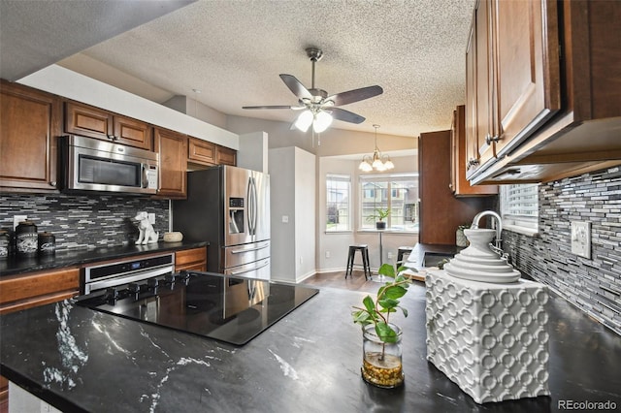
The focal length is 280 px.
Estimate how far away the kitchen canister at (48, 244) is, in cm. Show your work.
Endpoints: (46, 231), (46, 254)
Real size ≈ 18.9 cm
Size in the image = 254 - 231 = 23 px
Depth = focal length × real size / size in the image = 280 × 18.9 / 23 = 230.1 cm
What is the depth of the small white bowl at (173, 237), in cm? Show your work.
Endpoints: (163, 236), (183, 236)
Real size ≈ 23.7 cm
Size in the image = 183 - 163 = 20 px
Depth = focal length × real size / size in the image = 280 × 23.7 / 20 = 331.8 cm
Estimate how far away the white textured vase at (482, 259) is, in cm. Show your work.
Endpoints: (445, 271), (519, 272)
Real size ≈ 15.6 cm
Size in the image = √((519 - 445)² + (272 - 271)²) = 74 px
Depth = focal length × real size / size in the image = 280 × 15.6 / 74 = 59.0 cm
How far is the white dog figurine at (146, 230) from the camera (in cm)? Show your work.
Endpoints: (144, 211), (144, 244)
Real size ≈ 36.9 cm
Size in the image = 244 - 211 = 33 px
Depth = focal length × real size / size in the image = 280 × 36.9 / 33 = 313.1 cm
